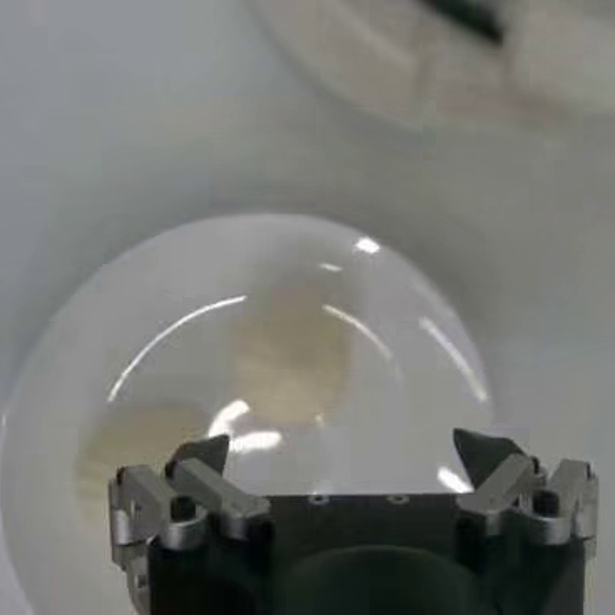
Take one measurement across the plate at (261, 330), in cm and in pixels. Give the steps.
Actual size: about 29.2 cm
Opposite edges: (1, 476), (453, 310)
Size in the image = sqrt((453 - 1)^2 + (476 - 310)^2) = 482 px
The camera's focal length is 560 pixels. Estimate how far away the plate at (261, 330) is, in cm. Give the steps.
Depth = focal length * actual size / size in the image = 560 * 29.2 / 482 = 33.9 cm
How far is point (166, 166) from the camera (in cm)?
34.3
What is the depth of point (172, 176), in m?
0.34
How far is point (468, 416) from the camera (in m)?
0.38
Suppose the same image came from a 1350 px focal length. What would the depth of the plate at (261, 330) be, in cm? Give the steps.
Depth = focal length * actual size / size in the image = 1350 * 29.2 / 482 = 81.8 cm
